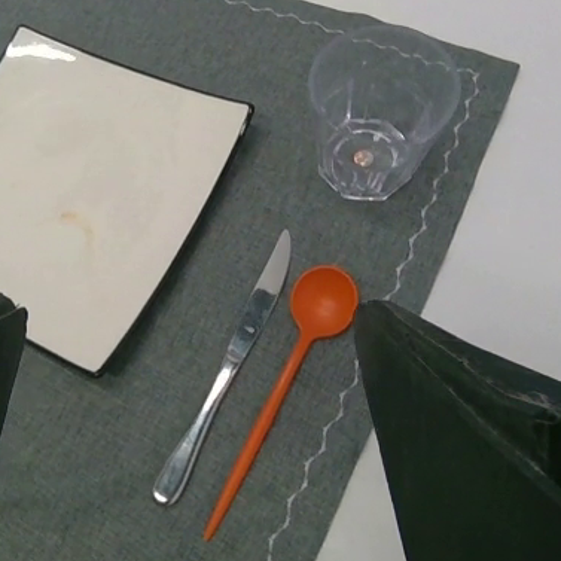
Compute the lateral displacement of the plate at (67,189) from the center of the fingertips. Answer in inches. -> Left: 3.6 in
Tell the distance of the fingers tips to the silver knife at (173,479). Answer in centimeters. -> Approx. 22.9 cm
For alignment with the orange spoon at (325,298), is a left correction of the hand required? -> No
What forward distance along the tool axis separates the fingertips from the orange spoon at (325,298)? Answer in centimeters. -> Approx. 12.1 cm
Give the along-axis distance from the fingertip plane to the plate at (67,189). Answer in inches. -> Approx. 8.4 in
